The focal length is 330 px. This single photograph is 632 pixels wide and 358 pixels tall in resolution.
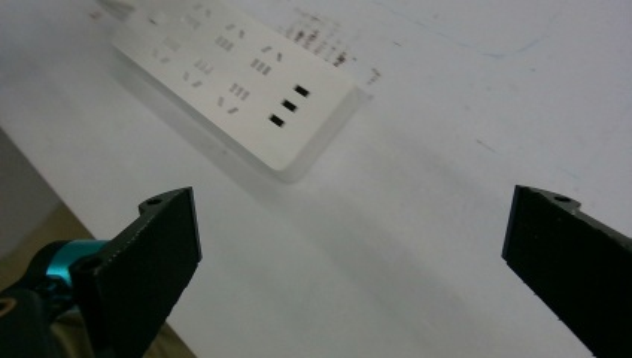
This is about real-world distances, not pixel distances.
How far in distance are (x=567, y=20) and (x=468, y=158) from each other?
13.3 centimetres

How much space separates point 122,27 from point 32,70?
133 mm

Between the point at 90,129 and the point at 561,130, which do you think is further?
the point at 90,129

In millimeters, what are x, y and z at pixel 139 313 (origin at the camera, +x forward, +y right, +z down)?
(69, -38, 29)

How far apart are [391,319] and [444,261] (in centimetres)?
5.0

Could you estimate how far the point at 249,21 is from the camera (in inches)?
10.18

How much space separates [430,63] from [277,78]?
117 mm

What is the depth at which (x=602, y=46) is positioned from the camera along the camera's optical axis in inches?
8.97

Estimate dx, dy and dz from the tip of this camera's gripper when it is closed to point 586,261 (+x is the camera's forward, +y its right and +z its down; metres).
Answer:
(-0.042, 0.050, 0.012)

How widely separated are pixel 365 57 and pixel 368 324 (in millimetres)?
198

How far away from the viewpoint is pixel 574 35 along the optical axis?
0.768 ft

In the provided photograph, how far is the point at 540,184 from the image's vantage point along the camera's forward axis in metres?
0.209

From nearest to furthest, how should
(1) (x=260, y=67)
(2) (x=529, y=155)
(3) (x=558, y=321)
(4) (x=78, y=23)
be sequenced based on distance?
(3) (x=558, y=321), (2) (x=529, y=155), (1) (x=260, y=67), (4) (x=78, y=23)

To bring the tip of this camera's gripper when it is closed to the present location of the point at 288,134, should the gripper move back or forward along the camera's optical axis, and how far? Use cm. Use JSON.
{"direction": "forward", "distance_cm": 10.9}

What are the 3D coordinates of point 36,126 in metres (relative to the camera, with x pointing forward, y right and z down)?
(0.308, -0.268, -0.050)

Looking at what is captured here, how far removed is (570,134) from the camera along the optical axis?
21.5 cm

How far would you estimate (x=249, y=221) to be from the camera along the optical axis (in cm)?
23.9

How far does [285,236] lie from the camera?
230mm

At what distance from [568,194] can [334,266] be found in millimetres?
156

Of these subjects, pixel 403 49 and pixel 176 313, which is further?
pixel 403 49

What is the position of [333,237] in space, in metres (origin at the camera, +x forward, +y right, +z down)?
(0.223, 0.012, 0.041)

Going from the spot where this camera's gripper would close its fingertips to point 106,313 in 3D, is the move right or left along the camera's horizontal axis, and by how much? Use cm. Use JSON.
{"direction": "left", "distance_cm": 4.7}

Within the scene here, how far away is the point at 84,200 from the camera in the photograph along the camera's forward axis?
10.74 inches

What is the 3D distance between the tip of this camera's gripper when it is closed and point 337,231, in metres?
0.116

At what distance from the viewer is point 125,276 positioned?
0.065m

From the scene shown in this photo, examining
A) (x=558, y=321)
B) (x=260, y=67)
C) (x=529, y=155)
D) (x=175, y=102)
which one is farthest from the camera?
(x=175, y=102)
